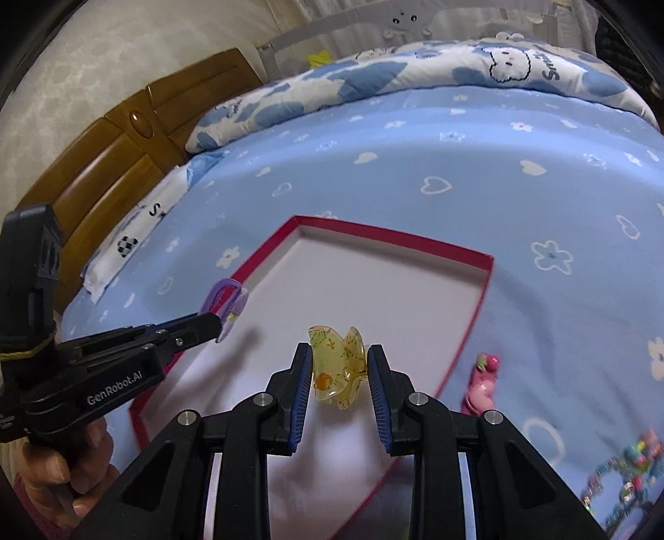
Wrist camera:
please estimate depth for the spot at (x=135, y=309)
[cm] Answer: 35.8 cm.
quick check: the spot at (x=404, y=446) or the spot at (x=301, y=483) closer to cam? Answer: The spot at (x=404, y=446).
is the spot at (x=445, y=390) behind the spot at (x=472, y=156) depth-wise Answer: No.
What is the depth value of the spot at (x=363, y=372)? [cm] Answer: 12.2 cm.
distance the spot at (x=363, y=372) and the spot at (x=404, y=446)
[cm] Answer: 5.9 cm.
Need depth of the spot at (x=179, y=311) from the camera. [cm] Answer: 29.5 cm.
